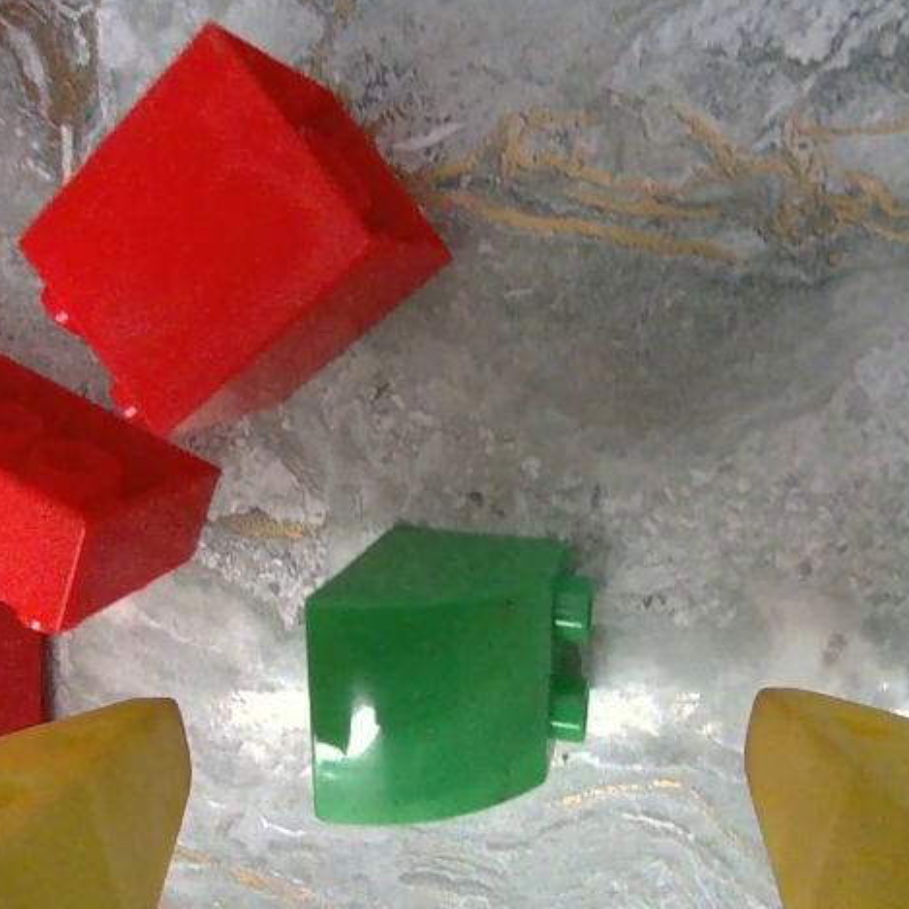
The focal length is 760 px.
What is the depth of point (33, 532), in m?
0.10
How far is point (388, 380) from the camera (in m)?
0.12
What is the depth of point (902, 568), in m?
0.10
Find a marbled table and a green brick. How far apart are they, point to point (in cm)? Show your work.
Marbled table: pixel (807, 367), depth ~ 10.2 cm
Green brick: pixel (438, 698), depth ~ 9.6 cm
Difference in the image plane ~ 6.6 cm
Depth difference = 10.2 - 9.6 = 0.6 cm
Straight-line distance = sqrt(difference in the image plane**2 + depth difference**2) = sqrt(6.6**2 + 0.6**2) = 6.6 cm
